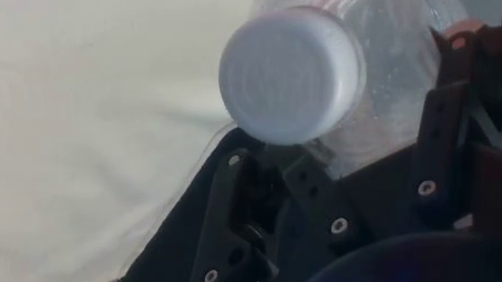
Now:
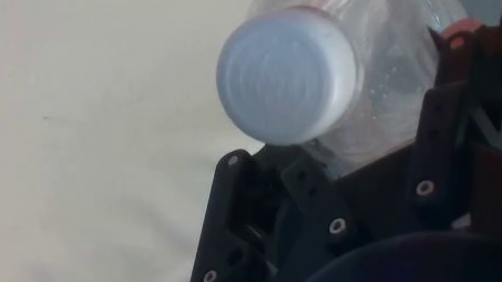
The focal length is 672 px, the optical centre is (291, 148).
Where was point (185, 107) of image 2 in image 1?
[144, 54]
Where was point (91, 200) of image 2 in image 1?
[41, 151]
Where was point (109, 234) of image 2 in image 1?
[57, 186]
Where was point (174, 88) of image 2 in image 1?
[135, 34]
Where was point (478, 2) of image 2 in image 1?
out of view
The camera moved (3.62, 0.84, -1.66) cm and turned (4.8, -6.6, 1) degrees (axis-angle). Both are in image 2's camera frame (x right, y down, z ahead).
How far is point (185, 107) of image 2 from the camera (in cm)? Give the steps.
In image 1: (144, 54)
Lens distortion: small
With the camera's turn undone = (144, 54) rotated by (-4.8, 6.6, -1) degrees = (223, 114)
Shift in x = 223 - 185 = 38 px
Pixels from centre = 223 - 291 = -68 px
Depth = (focal length × move right - pixels from centre × move ahead) / shift = (672 × 3.62 - (-68) × (-1.66)) / 38 = (2432.64 - 112.88) / 38 = 2319.76 / 38 = 61.0 cm
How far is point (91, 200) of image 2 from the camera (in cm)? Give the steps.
In image 1: (41, 151)
Lens distortion: small
With the camera's turn undone = (41, 151) rotated by (-4.8, 6.6, -1) degrees = (126, 210)
Shift in x = 126 - 91 = 35 px
Pixels from centre = 126 - 291 = -165 px
Depth = (focal length × move right - pixels from centre × move ahead) / shift = (672 × 3.62 - (-165) × (-1.66)) / 35 = (2432.64 - 273.9) / 35 = 2158.74 / 35 = 61.7 cm
